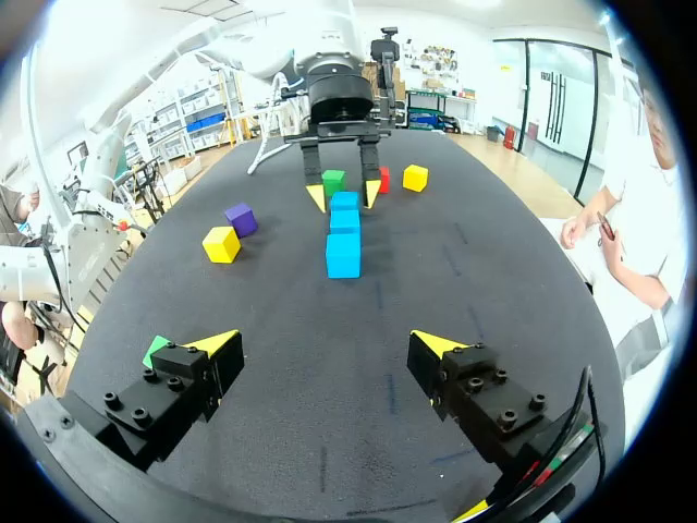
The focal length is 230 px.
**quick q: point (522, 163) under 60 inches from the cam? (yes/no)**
No.

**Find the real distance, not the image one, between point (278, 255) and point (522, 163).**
Approx. 155 inches.

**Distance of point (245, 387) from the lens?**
Approx. 6 inches.

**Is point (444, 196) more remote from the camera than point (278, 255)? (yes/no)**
Yes.

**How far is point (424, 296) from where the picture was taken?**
Approx. 8 inches.

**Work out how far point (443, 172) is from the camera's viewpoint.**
Approx. 15 inches.

